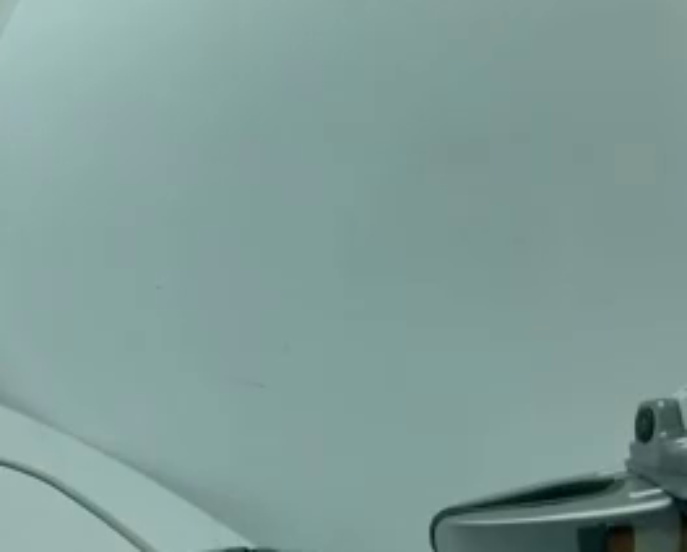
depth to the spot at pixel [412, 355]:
0.421 metres
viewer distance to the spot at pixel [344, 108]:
0.493 metres
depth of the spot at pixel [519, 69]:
0.475 metres
